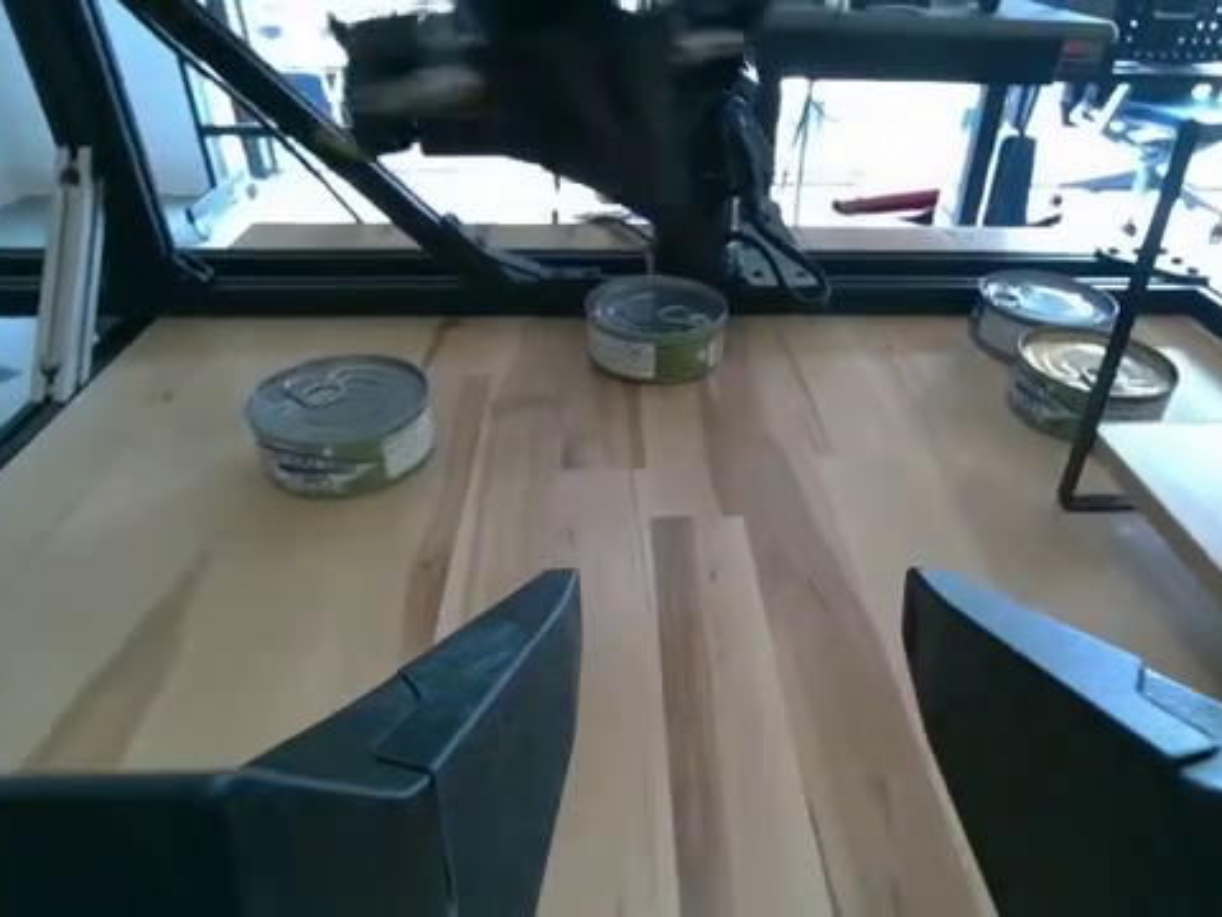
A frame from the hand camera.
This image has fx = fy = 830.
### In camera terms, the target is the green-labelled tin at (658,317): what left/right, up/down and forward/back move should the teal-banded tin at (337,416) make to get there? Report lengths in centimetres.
Right 15.0 cm, up 6.4 cm and forward 10.2 cm.

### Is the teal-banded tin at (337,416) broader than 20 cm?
No.

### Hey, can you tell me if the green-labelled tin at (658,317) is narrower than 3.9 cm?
No.

